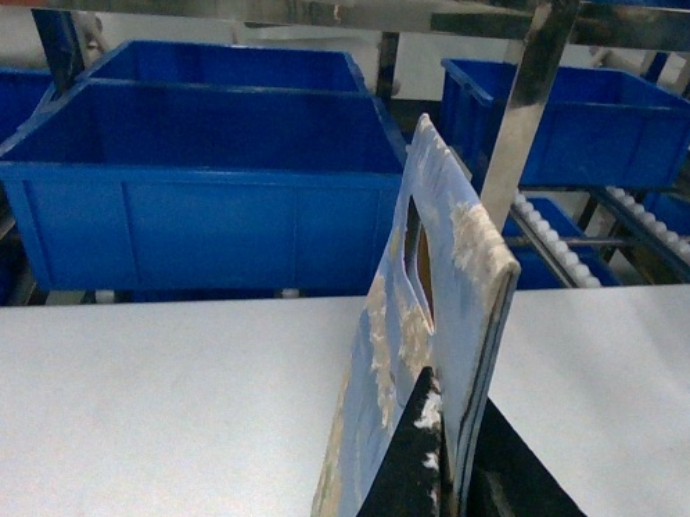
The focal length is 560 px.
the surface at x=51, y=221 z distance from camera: 642 millimeters
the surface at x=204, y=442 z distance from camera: 519 millimeters
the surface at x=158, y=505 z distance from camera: 475 millimeters
